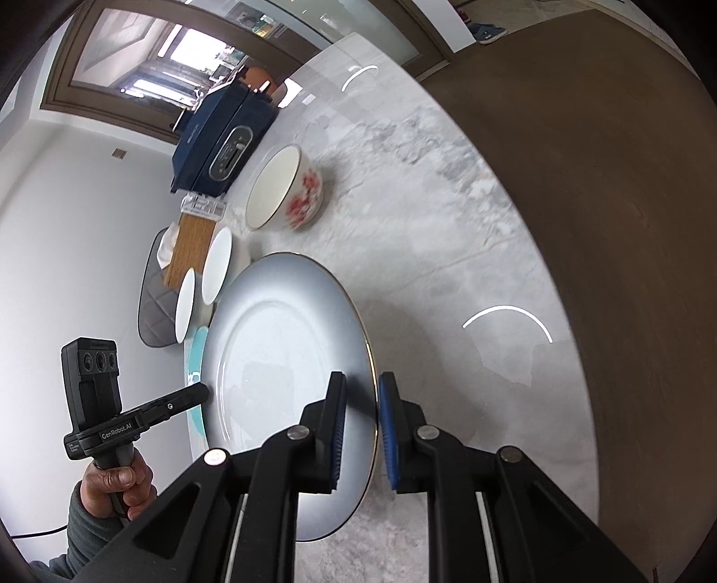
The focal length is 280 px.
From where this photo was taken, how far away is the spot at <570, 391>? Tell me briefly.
I'd say 13.2cm.
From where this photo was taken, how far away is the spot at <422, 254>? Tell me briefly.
I'd say 22.5cm.
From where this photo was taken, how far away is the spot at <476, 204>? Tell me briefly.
I'd say 19.8cm.
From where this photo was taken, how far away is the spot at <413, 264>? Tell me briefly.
I'd say 22.9cm.
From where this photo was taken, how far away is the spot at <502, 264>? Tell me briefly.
I'd say 17.8cm.
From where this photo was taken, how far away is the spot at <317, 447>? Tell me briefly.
I'd say 7.8cm.
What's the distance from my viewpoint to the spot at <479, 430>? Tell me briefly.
Its depth is about 16.8cm.
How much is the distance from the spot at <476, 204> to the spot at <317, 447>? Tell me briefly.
About 20.7cm apart.
